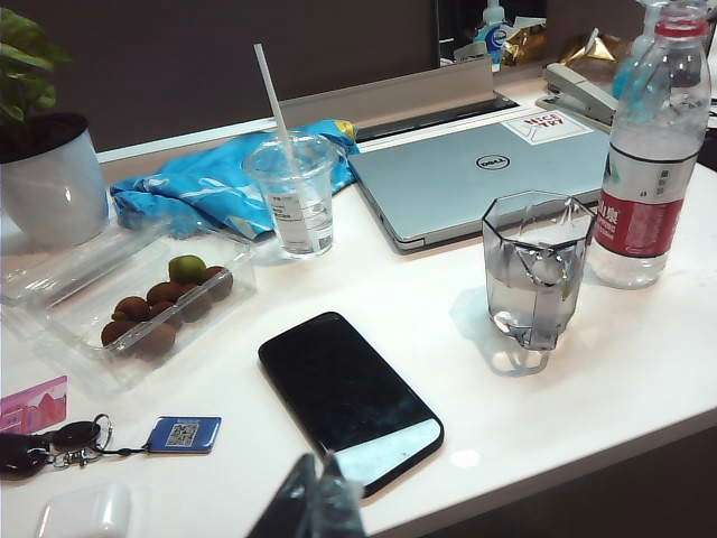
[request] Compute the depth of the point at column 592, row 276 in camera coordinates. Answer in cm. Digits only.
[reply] 47.5
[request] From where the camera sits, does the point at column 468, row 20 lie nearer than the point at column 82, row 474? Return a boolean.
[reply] false
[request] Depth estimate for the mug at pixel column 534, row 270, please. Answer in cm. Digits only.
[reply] 35.0
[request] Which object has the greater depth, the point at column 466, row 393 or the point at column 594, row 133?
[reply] point at column 594, row 133
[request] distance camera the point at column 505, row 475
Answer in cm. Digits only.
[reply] 33.1
